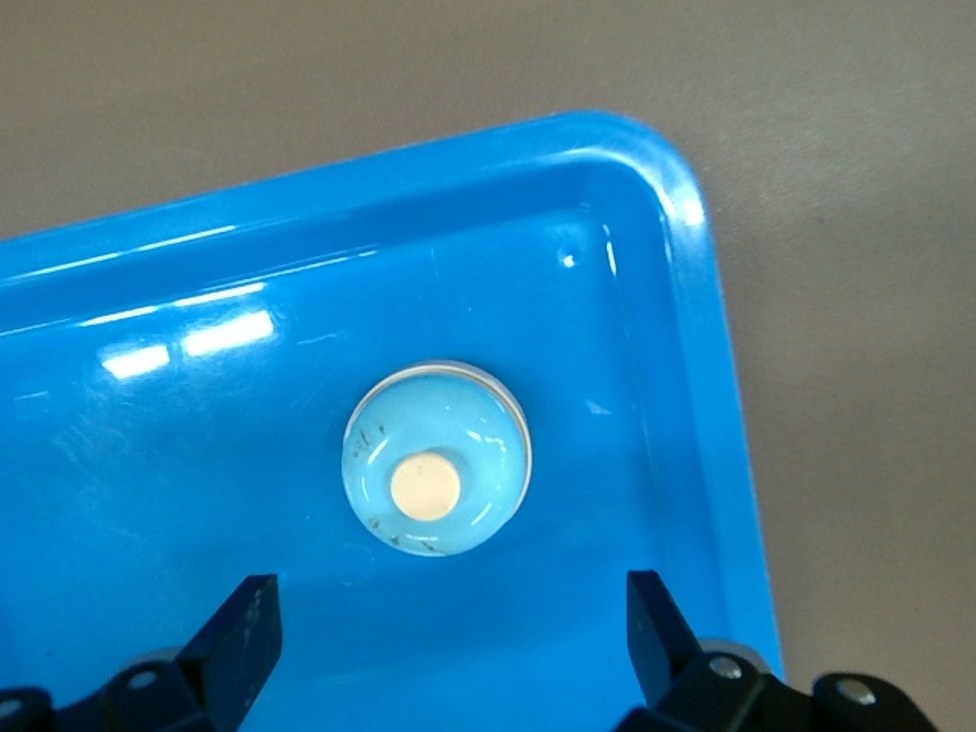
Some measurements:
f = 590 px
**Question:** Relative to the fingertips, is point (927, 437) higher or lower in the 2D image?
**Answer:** higher

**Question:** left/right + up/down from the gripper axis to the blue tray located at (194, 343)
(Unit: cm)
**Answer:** left: 9.5 cm, up: 6.3 cm

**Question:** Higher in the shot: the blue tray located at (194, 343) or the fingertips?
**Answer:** the blue tray located at (194, 343)

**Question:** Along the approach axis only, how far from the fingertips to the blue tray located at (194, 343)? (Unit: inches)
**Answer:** ~2.1 in

